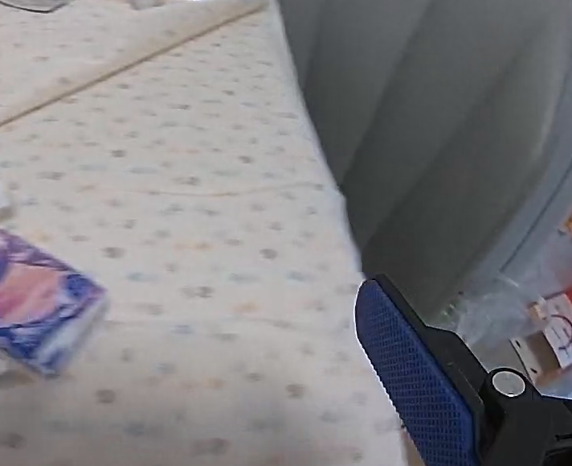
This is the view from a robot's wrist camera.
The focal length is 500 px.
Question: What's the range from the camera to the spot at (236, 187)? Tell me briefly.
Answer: Somewhere near 32.6cm.

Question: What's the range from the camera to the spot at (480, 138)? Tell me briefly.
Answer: Somewhere near 50.2cm.

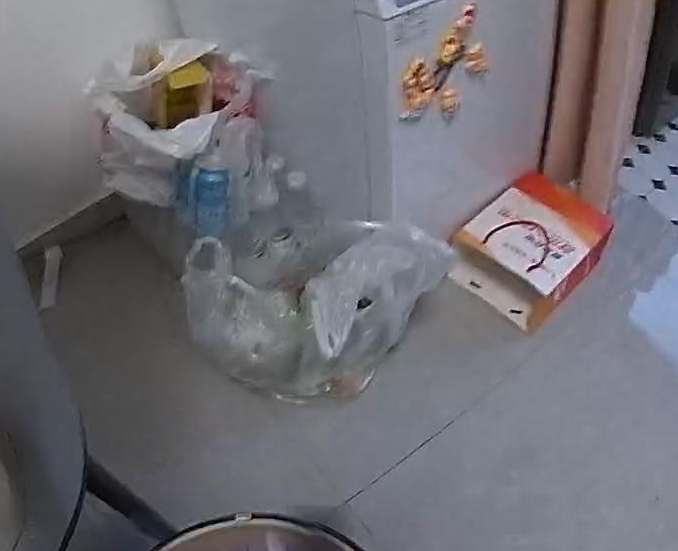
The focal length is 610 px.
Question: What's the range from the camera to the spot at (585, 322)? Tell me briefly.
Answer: Somewhere near 107.1cm.

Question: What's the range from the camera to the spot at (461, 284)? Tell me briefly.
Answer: Somewhere near 112.2cm.

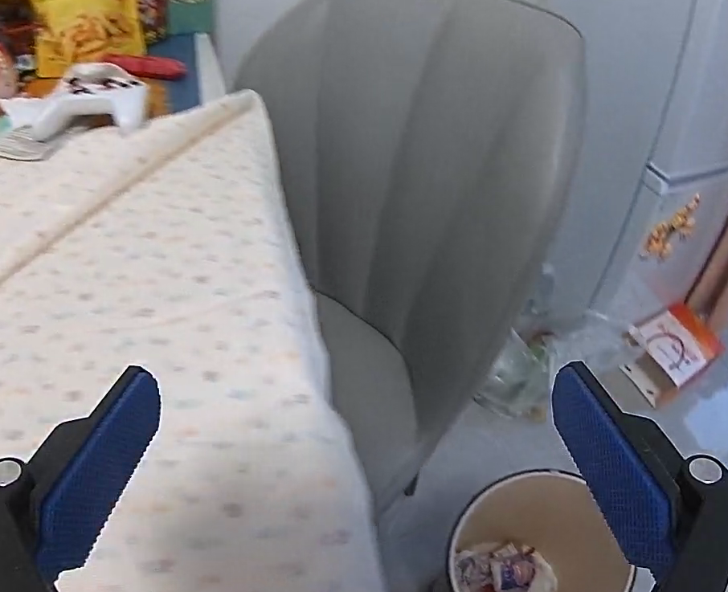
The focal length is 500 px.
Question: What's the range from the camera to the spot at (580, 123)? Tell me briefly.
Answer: Somewhere near 41.1cm.

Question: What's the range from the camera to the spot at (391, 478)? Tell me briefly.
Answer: Somewhere near 55.5cm.

